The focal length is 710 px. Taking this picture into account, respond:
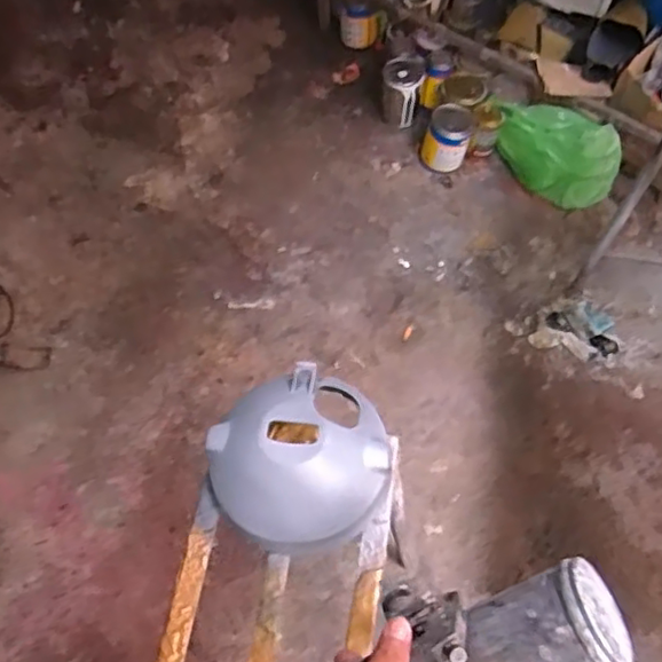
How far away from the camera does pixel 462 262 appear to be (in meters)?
1.563

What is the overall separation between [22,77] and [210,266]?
77.7 cm

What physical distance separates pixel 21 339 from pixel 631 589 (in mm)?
1271

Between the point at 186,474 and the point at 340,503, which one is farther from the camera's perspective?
the point at 186,474

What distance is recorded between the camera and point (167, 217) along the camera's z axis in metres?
1.605

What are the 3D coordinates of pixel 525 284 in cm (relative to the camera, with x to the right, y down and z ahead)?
(42.6, -10.2, 154.1)

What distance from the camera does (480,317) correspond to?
1.498 m

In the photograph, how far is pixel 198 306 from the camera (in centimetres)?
150.6

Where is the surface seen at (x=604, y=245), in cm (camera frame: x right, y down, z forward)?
(53.9, -16.8, 138.3)

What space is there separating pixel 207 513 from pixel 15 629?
2.278 ft

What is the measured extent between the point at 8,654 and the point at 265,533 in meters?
0.778

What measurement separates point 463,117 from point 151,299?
2.686 feet

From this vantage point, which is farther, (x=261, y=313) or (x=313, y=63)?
(x=313, y=63)

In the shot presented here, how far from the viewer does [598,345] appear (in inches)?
57.63

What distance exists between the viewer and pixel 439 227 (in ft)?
5.272

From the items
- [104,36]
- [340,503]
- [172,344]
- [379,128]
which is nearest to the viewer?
[340,503]

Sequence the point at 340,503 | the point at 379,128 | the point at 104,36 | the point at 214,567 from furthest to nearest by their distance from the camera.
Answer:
the point at 104,36, the point at 379,128, the point at 214,567, the point at 340,503

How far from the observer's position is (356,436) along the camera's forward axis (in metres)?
0.709

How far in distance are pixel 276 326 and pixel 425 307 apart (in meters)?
0.320

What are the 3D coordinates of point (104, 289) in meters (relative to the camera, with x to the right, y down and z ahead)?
(-0.488, -0.090, 1.534)

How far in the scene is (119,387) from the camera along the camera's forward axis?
1.418 m

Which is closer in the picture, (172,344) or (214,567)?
(214,567)

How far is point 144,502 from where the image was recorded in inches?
52.53
